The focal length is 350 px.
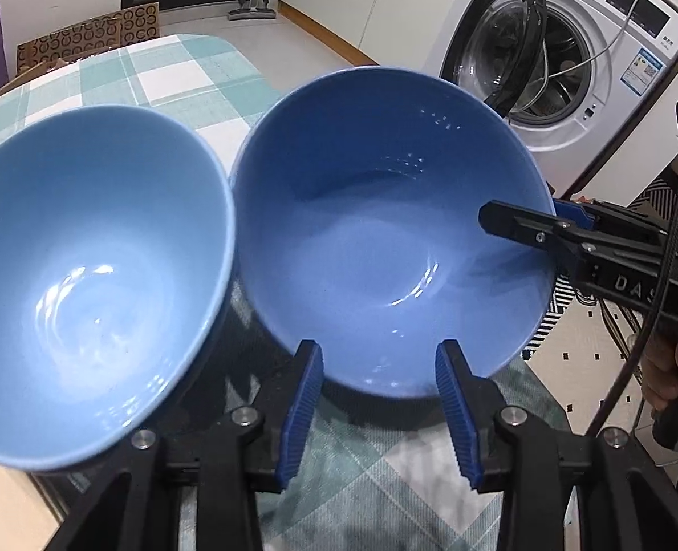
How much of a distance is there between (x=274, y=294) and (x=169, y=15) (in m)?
1.91

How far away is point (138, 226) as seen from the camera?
171mm

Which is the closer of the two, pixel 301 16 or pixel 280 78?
pixel 280 78

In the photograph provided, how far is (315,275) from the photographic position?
20.5 centimetres

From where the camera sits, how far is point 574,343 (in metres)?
0.82

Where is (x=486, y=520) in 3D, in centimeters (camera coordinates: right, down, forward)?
(8.5, 15.5, 16.4)

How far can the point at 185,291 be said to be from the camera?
0.535ft

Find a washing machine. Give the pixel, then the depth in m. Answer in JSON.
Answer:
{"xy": [553, 51], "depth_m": 0.647}

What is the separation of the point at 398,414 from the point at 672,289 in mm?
160

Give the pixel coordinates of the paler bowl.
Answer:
(74, 267)

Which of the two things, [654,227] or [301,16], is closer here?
[654,227]

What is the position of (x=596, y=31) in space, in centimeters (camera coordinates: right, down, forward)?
(59.4, -58.1, 50.3)

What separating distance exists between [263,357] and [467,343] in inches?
4.53

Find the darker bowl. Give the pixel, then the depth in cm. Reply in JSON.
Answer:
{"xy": [382, 233], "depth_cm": 22.9}

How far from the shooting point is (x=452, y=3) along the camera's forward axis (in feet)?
2.77

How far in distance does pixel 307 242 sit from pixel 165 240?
0.278 feet

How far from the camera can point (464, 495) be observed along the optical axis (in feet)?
0.56

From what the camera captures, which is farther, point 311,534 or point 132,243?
point 132,243

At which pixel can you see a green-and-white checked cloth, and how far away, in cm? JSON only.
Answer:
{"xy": [182, 68], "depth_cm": 33.5}

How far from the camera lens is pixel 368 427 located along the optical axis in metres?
0.19

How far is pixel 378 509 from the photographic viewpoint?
0.16 metres
